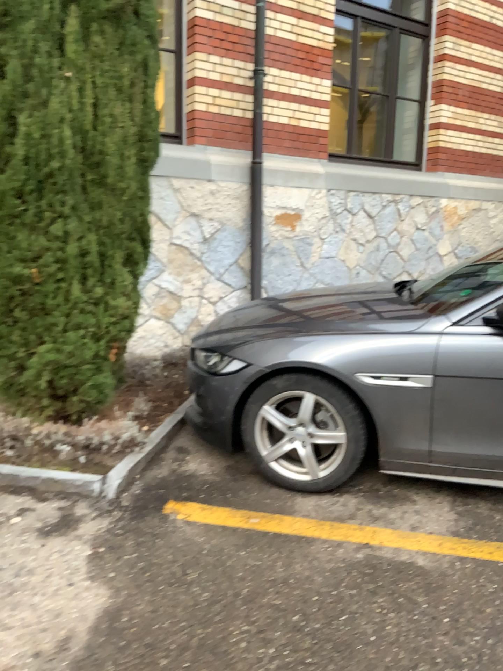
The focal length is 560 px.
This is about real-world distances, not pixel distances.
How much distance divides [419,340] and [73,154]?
1.96 meters

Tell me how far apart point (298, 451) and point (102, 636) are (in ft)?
4.18

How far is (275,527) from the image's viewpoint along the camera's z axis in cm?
255

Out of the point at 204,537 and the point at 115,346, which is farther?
the point at 115,346

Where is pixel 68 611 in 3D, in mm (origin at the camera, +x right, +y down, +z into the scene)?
(-651, 1008, 2002)

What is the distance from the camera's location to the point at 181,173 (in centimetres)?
494

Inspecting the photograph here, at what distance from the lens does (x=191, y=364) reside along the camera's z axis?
306 centimetres

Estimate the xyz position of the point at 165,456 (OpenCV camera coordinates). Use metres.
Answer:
(-0.49, 0.74, 3.24)

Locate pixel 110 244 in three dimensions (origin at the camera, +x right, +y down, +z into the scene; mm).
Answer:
(-790, -474, 3156)

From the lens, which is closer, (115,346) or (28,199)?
(28,199)

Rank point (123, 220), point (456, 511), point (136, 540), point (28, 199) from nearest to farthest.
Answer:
point (136, 540) < point (456, 511) < point (28, 199) < point (123, 220)

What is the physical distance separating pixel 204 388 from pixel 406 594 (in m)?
1.39

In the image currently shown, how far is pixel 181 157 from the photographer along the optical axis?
4.96 metres

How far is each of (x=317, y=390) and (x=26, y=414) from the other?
1.64 m

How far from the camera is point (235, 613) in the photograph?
2.00 m

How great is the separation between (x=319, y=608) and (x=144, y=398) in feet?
6.55

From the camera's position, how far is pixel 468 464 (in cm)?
262

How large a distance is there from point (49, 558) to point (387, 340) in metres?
1.74

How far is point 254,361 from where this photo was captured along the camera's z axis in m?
2.81

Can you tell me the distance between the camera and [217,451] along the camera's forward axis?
3289 mm

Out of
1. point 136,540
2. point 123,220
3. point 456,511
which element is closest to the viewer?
point 136,540

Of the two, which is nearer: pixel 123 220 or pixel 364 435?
pixel 364 435

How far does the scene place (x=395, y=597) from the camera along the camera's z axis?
6.88 feet
